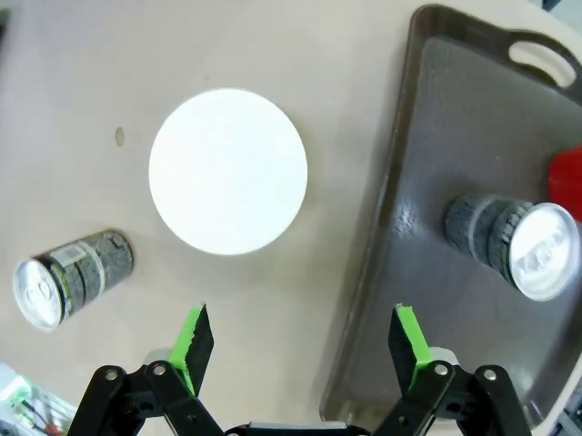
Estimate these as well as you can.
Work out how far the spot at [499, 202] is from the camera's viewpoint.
It's 182 millimetres away.
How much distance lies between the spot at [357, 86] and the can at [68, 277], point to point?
They're about 264 millimetres apart.
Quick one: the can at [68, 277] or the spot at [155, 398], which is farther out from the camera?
The can at [68, 277] is the farther one.
